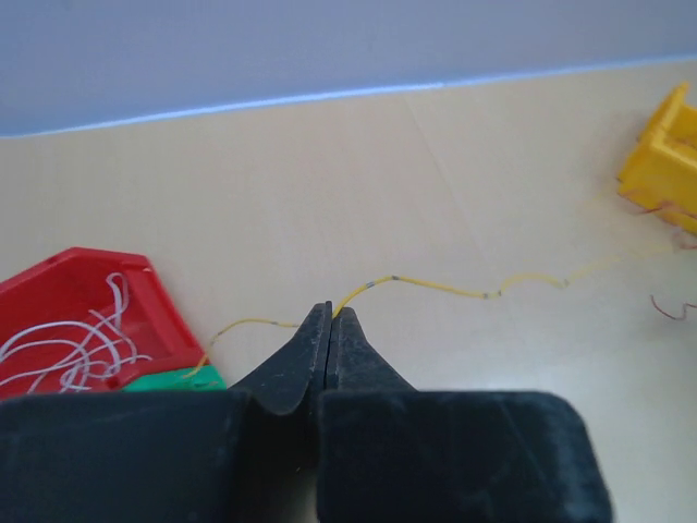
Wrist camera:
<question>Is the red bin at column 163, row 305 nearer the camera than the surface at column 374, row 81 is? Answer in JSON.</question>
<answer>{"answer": true}</answer>
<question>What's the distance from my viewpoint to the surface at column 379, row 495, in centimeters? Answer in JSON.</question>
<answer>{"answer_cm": 2.9}</answer>
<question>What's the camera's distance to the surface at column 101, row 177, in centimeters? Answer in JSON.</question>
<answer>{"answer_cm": 44.4}</answer>
